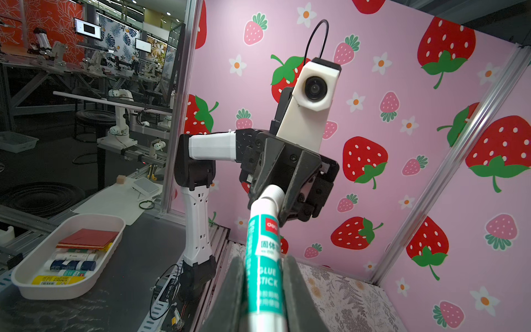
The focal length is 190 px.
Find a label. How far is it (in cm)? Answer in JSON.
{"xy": [262, 259], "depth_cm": 7.8}
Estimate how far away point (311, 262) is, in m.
0.88
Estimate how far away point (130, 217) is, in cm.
72.0
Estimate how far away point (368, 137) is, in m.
0.68
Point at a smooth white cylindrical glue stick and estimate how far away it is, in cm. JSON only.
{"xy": [266, 310], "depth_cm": 6.2}
